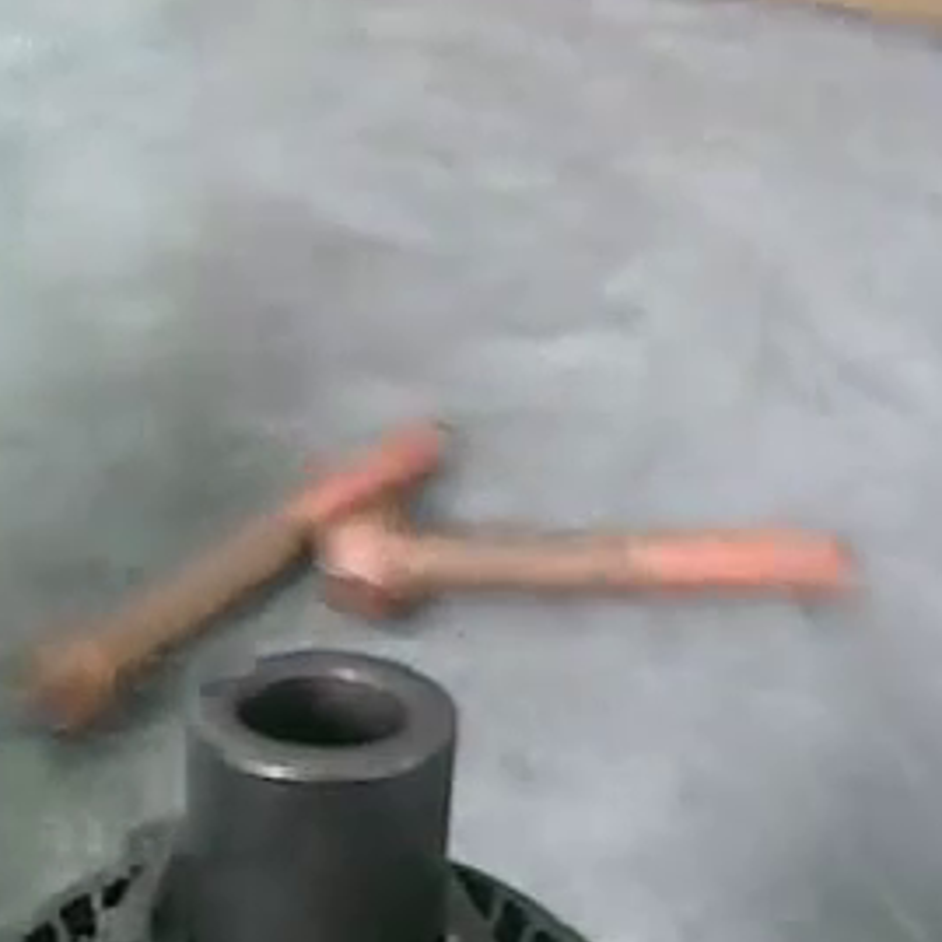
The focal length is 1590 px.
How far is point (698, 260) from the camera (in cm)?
25.5
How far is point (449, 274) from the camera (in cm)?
26.3
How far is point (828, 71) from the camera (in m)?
0.26
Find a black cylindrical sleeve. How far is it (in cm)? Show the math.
Location: (316, 838)
Edges: (174, 908), (443, 927)
Size in pixels = √((443 - 174)² + (927 - 908)²) = 270 px
Real size ≈ 2.0 cm
Depth = focal length × real size / size in pixels = 1590 × 2.0 / 270 = 11.8 cm
